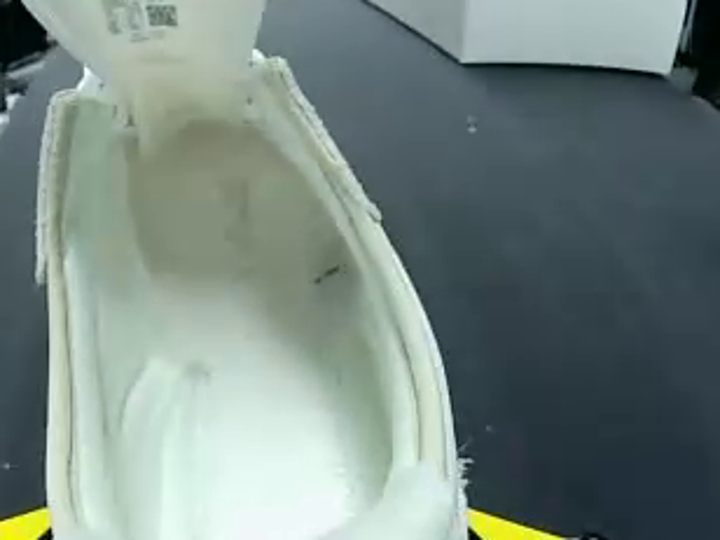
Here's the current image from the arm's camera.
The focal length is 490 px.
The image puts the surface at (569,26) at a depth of 41 cm.
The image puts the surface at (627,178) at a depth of 30 cm.
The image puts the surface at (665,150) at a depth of 34 cm.
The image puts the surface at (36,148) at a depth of 31 cm.
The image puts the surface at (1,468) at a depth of 14 cm.
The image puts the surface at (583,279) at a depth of 23 cm.
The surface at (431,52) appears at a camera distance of 43 cm.
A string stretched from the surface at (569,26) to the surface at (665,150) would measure 15 cm.
